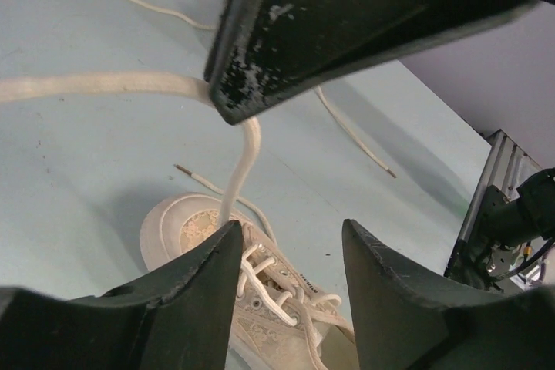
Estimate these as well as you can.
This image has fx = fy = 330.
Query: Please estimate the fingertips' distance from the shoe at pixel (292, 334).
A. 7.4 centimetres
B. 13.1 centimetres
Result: B
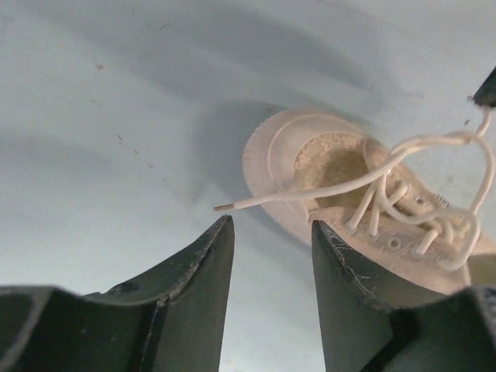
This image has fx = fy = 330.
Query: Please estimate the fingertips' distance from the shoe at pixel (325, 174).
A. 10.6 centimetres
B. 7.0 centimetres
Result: A
